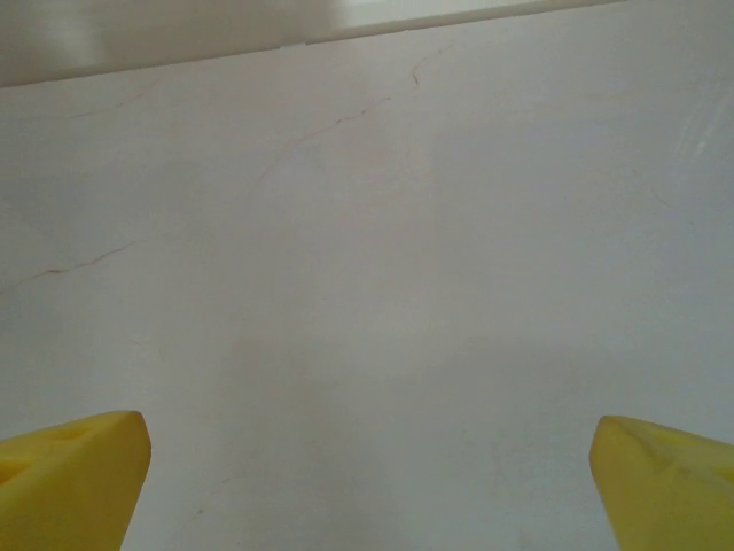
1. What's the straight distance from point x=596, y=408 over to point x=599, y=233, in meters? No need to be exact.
about 0.09 meters
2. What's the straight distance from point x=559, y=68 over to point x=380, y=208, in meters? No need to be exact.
about 0.17 meters
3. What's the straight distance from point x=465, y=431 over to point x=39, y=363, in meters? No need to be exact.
about 0.19 meters
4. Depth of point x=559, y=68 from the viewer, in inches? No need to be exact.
about 12 inches
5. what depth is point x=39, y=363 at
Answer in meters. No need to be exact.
about 0.20 meters
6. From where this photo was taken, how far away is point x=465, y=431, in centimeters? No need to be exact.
about 16 centimeters
